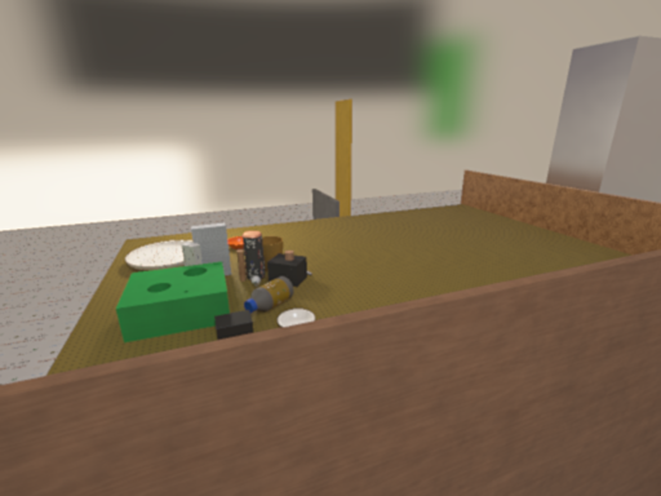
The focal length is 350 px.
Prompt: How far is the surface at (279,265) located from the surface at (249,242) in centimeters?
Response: 10.2

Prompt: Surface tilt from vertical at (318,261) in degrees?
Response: 90

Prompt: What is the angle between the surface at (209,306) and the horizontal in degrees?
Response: 90

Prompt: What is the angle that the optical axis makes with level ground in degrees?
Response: 20

